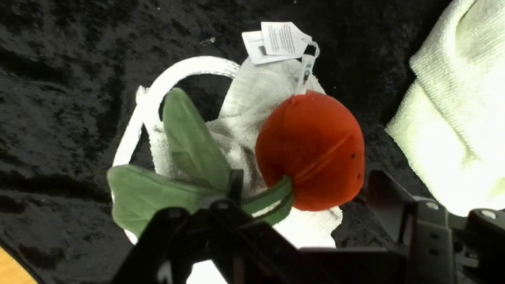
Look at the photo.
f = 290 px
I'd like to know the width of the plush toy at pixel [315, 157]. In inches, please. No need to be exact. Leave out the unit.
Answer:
3
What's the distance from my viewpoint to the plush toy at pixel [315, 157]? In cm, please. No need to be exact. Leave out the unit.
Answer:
18
